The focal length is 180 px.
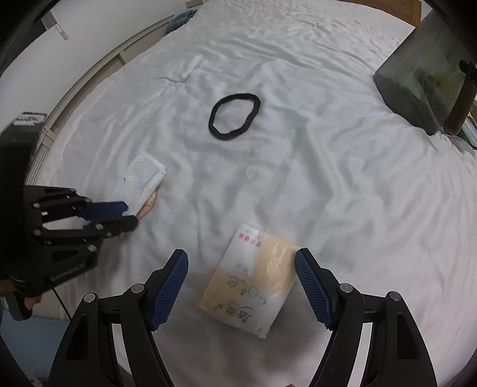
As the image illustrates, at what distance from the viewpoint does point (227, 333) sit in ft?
0.36

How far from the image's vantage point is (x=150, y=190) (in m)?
0.17

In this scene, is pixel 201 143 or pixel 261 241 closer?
pixel 261 241

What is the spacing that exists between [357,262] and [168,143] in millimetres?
220

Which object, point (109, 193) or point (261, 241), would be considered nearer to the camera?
point (261, 241)

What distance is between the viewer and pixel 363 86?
0.18 meters

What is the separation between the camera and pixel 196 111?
208mm

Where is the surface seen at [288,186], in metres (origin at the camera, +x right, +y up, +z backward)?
(0.038, 0.013, -0.148)

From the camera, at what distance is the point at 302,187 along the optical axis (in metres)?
0.14

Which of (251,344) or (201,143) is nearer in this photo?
(251,344)

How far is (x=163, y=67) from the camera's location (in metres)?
0.30

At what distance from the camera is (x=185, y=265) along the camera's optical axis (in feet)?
0.35

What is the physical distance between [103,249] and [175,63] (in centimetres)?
38.0

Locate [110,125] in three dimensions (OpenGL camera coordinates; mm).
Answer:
(-228, 135, -239)

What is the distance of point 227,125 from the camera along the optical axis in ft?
0.62

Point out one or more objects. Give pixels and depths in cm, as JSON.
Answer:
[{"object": "tissue pack", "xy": [253, 282], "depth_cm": 11.3}]

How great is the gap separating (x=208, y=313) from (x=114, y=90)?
0.51m

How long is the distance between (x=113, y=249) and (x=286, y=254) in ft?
0.56
